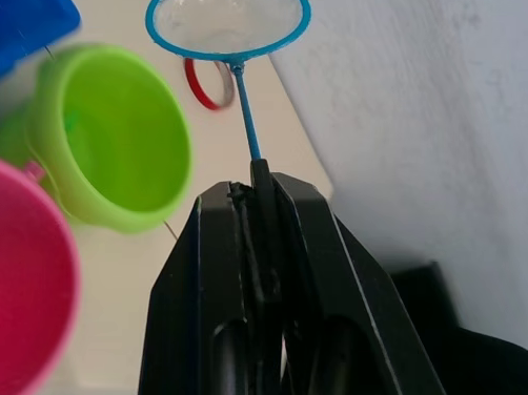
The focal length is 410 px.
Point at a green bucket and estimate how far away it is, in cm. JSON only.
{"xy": [102, 125], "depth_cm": 30.6}
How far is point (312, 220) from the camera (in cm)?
7.0
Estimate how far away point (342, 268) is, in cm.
6.2
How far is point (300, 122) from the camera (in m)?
0.771
